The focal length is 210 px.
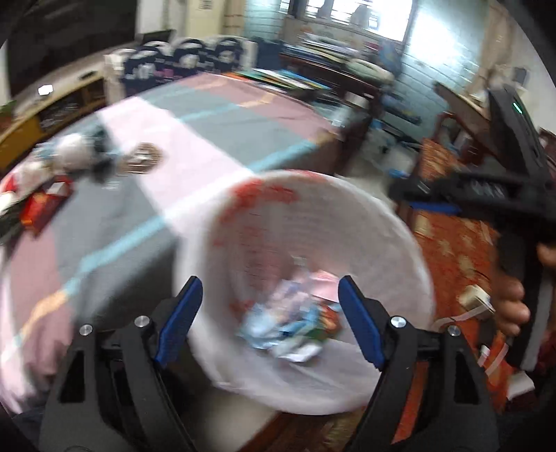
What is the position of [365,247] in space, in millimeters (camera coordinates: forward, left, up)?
(293, -144, -35)

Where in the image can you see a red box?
(42, 205)

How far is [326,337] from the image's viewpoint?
267mm

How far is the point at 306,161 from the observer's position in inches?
14.01

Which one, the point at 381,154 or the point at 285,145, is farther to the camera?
the point at 381,154

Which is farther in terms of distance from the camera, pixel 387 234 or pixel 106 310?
pixel 387 234

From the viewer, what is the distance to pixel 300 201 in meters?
0.30

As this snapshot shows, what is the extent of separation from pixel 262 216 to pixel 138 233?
0.16 m

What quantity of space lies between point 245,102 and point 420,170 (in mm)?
646

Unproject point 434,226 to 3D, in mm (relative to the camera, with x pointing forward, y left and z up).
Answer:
(415, -415, -7)

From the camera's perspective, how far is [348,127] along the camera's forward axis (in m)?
0.50

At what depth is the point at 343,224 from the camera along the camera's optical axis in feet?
1.00

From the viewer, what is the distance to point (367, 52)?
1189 millimetres

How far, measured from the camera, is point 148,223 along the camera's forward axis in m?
0.21

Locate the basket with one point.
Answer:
[400, 223]

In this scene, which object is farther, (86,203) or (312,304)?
(312,304)

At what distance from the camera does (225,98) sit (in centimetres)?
45.2

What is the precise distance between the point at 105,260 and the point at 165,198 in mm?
102

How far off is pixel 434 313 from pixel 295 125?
0.46 metres
